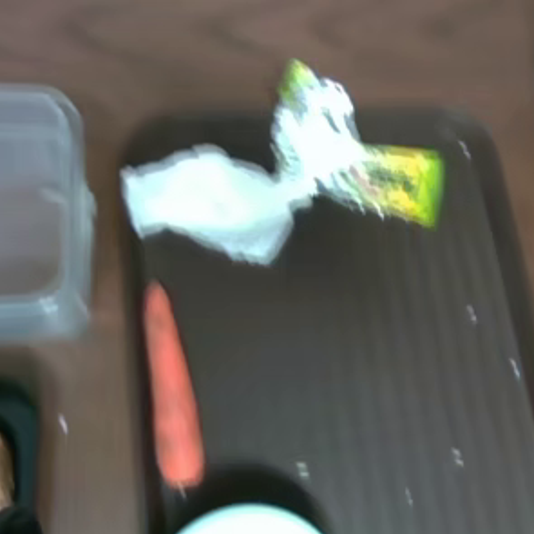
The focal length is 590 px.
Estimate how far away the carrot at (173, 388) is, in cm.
39.1
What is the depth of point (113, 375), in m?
0.40
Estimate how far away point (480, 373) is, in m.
0.44
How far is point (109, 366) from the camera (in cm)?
39.6
